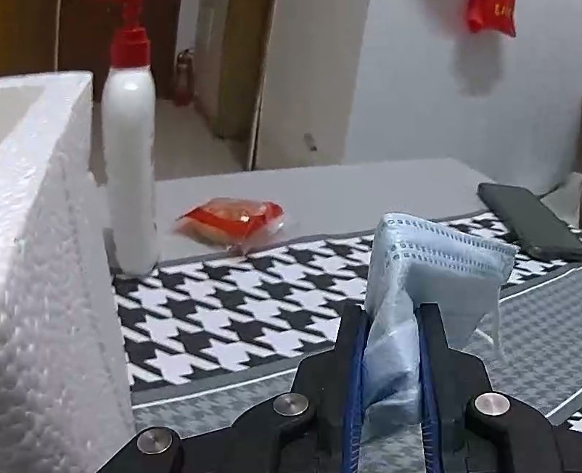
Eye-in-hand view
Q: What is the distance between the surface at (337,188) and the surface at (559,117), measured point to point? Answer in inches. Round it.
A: 72in.
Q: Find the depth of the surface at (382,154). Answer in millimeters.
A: 1493mm.
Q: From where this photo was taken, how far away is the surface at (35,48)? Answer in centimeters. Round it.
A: 232cm.
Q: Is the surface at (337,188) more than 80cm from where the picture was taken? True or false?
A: False.
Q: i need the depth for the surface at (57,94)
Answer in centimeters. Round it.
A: 15cm.
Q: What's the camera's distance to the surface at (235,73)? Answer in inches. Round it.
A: 104in.
